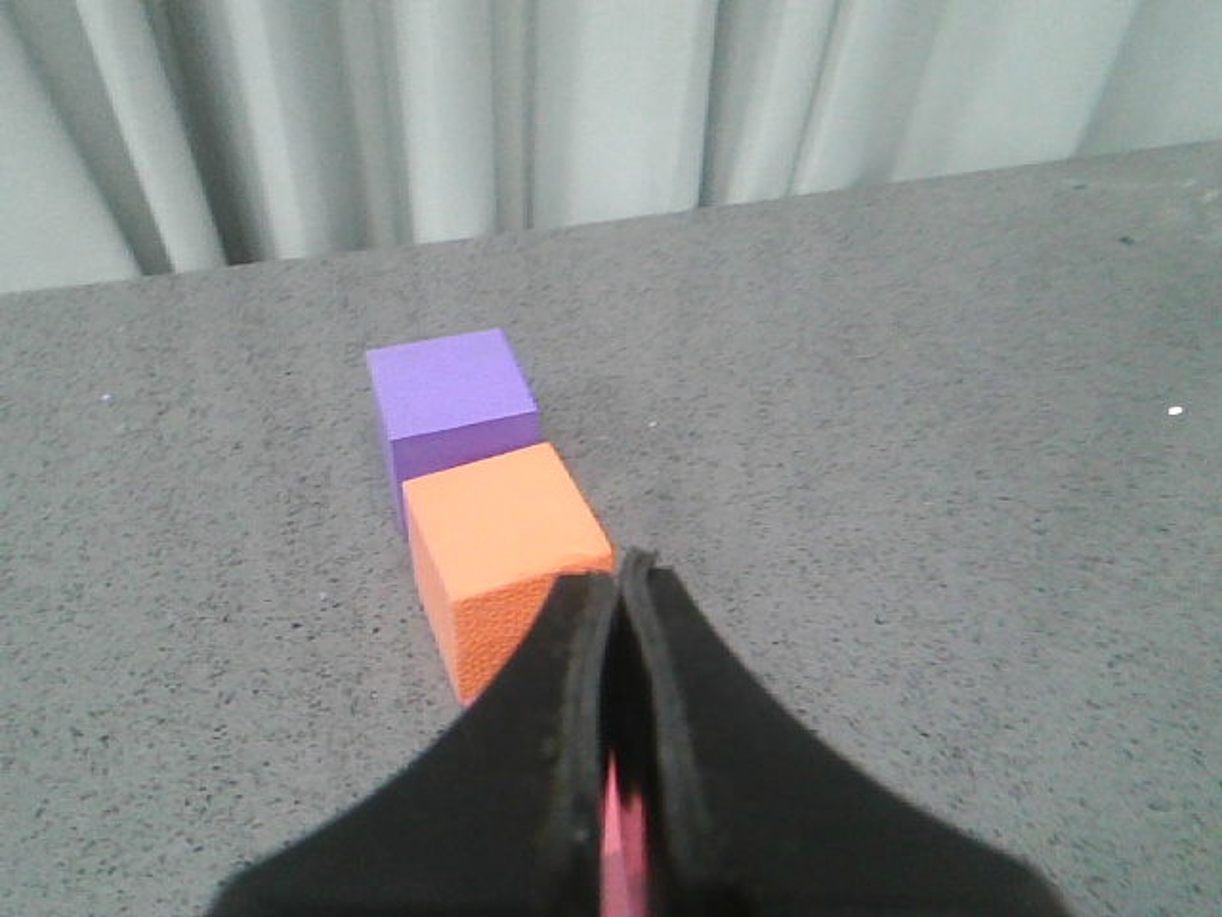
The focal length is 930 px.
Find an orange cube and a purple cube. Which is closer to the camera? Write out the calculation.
Orange cube: at (503, 524), depth ≈ 33.4 cm
Purple cube: at (455, 402), depth ≈ 38.3 cm
Depths: 33.4 < 38.3
Answer: orange cube
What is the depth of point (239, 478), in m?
0.429
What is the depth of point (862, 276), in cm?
58.0
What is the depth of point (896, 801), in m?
0.069
